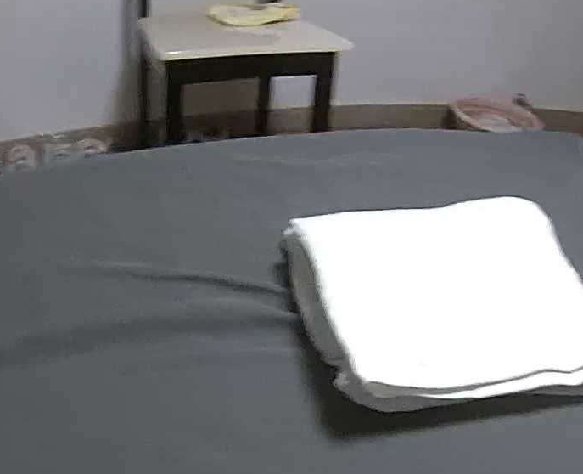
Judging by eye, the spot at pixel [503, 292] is 44 cm from the camera.
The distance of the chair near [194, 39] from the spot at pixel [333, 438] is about 116 cm.
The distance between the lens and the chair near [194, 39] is 135 cm.
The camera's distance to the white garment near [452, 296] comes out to 44 cm.
